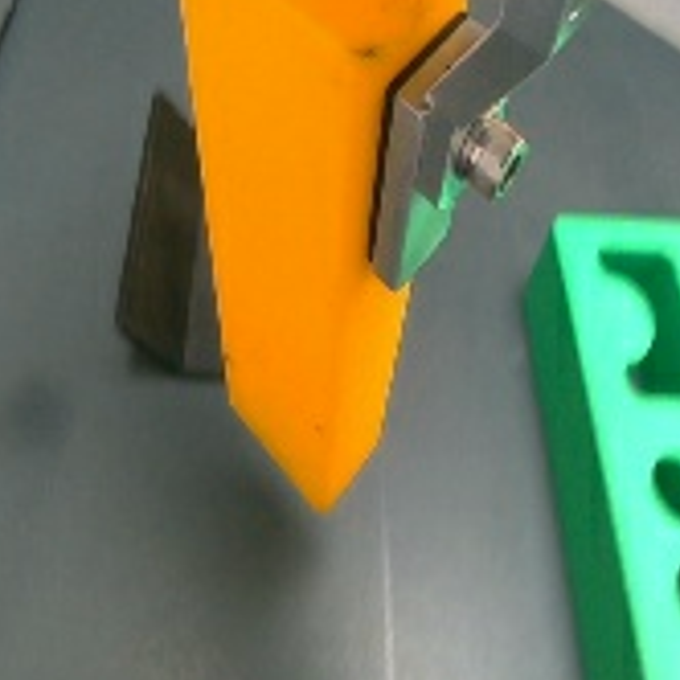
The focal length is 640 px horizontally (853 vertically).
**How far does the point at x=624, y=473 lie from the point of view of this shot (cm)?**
27.3 cm

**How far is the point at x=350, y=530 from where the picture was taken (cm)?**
30.3 cm

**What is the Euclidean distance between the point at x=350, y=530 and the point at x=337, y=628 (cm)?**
3.4 cm

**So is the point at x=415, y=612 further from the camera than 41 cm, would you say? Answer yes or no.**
no

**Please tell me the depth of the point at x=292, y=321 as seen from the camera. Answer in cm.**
17.6 cm

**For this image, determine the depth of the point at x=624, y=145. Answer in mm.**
423 mm

